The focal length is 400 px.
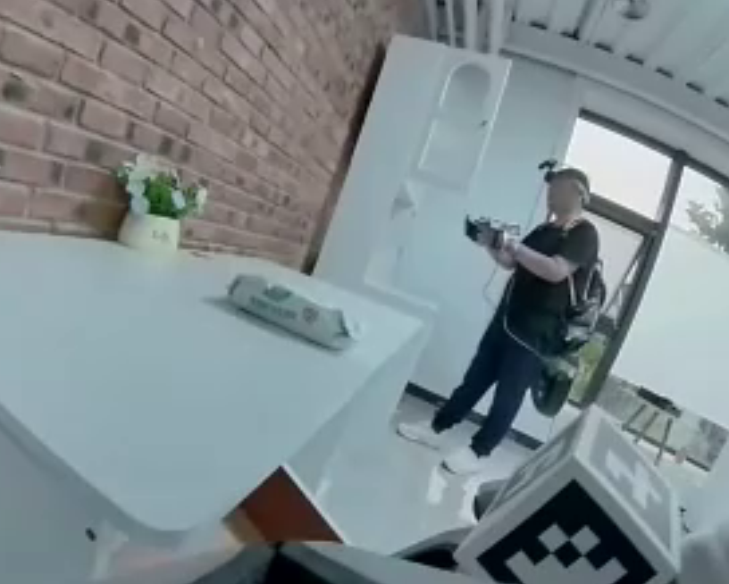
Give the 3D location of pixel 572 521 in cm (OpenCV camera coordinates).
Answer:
(7.1, 7.0, 11.7)

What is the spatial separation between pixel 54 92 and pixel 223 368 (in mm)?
579

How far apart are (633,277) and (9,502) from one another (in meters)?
3.84

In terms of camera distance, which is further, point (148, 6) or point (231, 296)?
point (148, 6)

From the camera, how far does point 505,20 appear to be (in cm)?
272.2

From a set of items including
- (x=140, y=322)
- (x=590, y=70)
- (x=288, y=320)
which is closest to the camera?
(x=140, y=322)

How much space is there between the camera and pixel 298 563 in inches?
3.30

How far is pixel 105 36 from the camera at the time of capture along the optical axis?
1.865ft

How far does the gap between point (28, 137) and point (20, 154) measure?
29 millimetres

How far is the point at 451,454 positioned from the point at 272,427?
2.14 metres

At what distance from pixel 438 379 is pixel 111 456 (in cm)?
306.0

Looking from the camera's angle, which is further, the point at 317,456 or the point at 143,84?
the point at 317,456

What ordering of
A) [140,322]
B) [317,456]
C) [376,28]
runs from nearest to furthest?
[140,322] < [317,456] < [376,28]

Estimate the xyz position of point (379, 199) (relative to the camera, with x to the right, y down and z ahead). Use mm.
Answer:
(72, -419, 1871)

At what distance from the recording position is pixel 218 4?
80.7cm

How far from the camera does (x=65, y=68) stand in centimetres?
51.7

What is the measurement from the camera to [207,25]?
0.80 m

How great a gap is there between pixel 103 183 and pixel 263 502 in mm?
660

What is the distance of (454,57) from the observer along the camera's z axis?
1784mm

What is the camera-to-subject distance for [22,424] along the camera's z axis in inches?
5.79

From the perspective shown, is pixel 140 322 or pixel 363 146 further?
pixel 363 146

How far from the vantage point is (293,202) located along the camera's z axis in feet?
5.18

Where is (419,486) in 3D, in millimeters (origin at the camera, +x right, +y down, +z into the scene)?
(279, 874, 1745)
